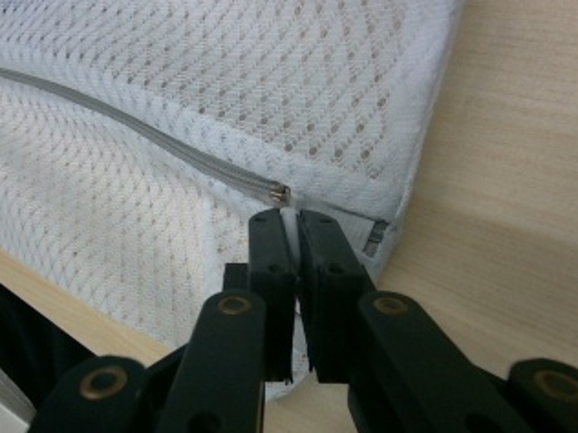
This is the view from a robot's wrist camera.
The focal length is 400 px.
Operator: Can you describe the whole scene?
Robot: A white mesh item, which looks like a bag, lies on a pale wood-grain surface, with a grey zip running across it to a metal slider near its edge. A black two-fingered gripper reaches in from the bottom, its tips close together near the slider. A dark area is visible past the edge of the surface at the lower left.
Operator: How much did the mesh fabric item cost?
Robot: Can't tell from the photo.
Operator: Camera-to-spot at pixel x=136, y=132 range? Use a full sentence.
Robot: From the look of it, the spot at pixel x=136, y=132 is 158 millimeters from the camera.
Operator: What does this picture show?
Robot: A black robotic gripper is positioned at the end of a zip on a white mesh fabric item lying on a light wooden surface.
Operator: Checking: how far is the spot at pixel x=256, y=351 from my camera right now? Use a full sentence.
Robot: From where the picture was taken, the spot at pixel x=256, y=351 is about 59 millimeters away.
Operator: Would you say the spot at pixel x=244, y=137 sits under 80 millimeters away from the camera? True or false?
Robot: False
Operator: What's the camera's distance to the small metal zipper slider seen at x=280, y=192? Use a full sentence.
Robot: The z-distance from the camera to the small metal zipper slider seen at x=280, y=192 is 120 millimeters.
